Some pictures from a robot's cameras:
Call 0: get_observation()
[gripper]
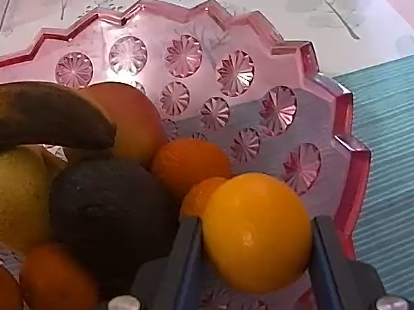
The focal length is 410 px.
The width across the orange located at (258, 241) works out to 1.1 inches.
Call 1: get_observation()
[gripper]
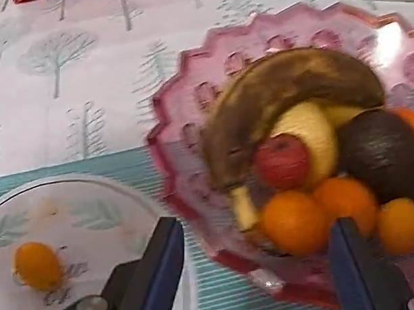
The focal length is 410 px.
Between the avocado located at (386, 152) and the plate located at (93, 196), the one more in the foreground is the avocado.
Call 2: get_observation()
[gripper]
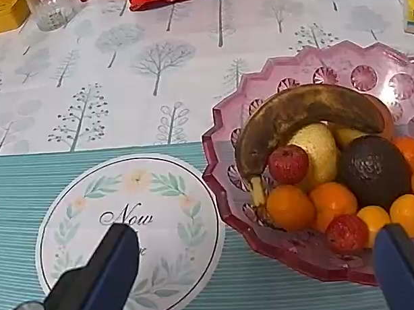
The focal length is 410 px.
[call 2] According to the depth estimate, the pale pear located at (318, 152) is 13.6 inches from the camera.
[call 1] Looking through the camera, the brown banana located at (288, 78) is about 9.5 inches away.
